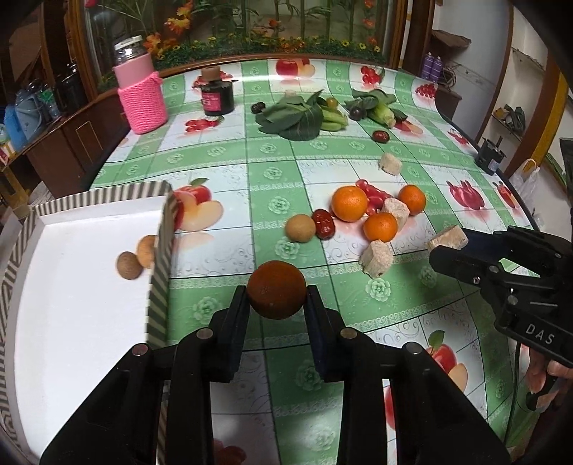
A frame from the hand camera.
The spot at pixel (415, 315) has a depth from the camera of 14.6 cm.
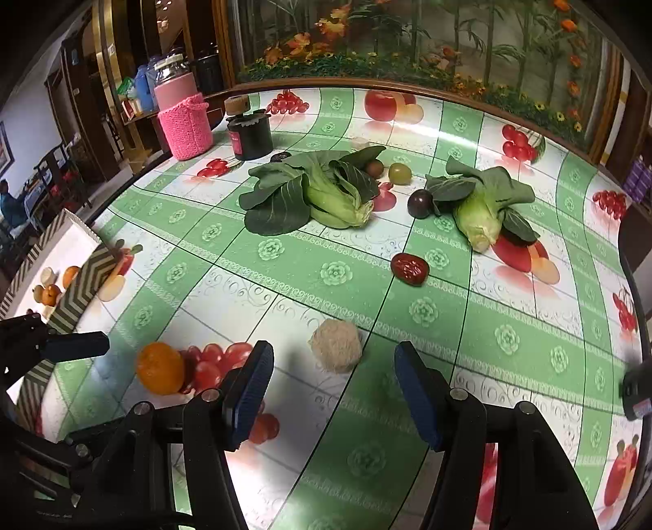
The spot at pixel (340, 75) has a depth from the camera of 81.5 cm.
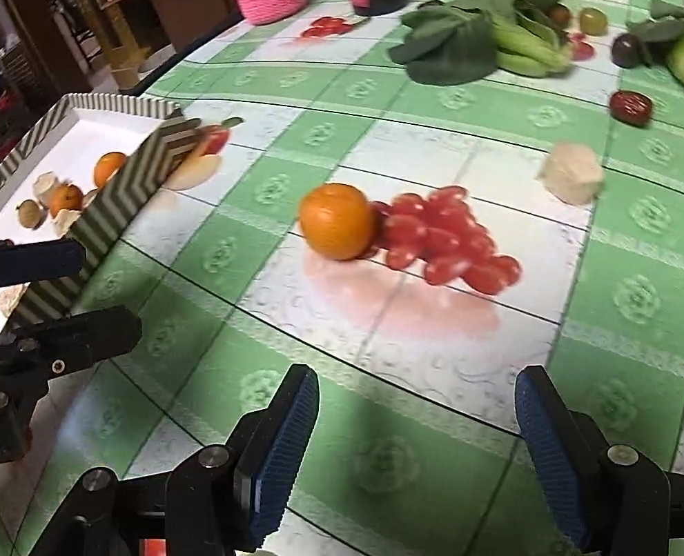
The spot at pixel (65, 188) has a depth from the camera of 25.9 cm.
